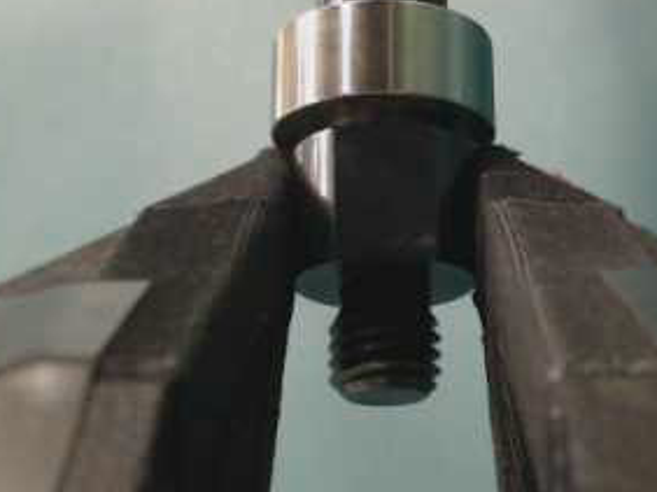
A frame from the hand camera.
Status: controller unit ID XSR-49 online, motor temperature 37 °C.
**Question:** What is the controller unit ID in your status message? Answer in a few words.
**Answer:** XSR-49

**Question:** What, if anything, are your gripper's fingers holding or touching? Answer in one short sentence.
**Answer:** They are holding a shiny, round metal part with a threaded end.

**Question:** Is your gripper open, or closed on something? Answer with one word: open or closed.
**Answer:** Closed

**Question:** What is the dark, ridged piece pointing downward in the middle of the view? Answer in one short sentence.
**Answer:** It is the threaded end of a bolt or screw.

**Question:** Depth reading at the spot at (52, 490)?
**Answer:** 7.5 centimeters.

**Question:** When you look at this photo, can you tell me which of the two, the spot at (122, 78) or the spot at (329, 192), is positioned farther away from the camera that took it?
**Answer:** The spot at (122, 78).

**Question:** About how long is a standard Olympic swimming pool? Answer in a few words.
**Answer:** 50 metres

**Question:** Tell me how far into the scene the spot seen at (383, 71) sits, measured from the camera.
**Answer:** 15.2 centimeters.

